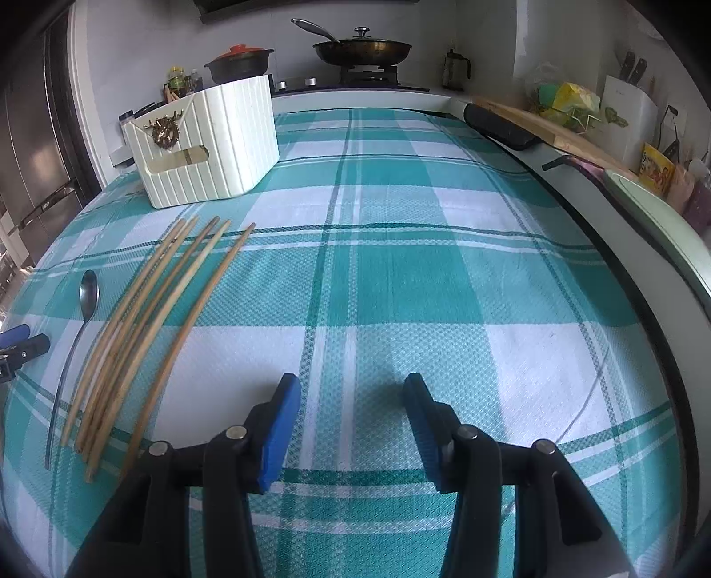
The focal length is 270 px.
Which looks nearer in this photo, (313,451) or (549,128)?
(313,451)

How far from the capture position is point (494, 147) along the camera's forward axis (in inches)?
14.88

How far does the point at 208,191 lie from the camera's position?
252 mm

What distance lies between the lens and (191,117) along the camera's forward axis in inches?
7.14

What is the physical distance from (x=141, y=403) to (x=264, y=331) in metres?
0.090

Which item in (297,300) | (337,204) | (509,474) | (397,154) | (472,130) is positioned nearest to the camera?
(509,474)

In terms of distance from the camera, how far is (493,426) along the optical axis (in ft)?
0.354

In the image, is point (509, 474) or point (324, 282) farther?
point (324, 282)

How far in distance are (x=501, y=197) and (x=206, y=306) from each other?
0.298 meters

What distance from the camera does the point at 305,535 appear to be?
8.2 cm

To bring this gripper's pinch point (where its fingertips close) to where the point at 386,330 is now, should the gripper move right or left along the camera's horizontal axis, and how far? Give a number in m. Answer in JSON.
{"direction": "right", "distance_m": 0.018}

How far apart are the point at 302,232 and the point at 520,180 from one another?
0.297m

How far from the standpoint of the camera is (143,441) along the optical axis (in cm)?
10.2

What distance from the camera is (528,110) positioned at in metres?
0.520

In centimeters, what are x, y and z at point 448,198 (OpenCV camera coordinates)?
(9.5, -10.6, 24.0)

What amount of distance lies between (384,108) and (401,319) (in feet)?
2.083

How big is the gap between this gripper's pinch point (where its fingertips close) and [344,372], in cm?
0.7

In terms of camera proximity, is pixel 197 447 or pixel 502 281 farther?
pixel 502 281

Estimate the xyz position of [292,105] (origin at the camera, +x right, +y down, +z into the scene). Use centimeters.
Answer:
(-14.6, -50.5, 53.4)

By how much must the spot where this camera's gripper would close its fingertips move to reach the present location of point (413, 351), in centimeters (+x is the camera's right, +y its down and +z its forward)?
(3.1, -1.4, 0.8)

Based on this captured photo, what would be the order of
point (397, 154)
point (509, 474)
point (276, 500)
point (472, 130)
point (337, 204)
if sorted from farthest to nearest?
point (472, 130) → point (397, 154) → point (337, 204) → point (276, 500) → point (509, 474)

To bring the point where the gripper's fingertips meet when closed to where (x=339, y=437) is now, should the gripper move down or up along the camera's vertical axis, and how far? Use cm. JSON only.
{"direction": "down", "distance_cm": 2.1}

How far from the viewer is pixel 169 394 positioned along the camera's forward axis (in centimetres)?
12.2

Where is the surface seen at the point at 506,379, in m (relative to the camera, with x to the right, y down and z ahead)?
(0.082, 0.038, 0.123)

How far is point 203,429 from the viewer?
0.111 meters

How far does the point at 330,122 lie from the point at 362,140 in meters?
0.171

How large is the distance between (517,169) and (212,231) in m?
0.412
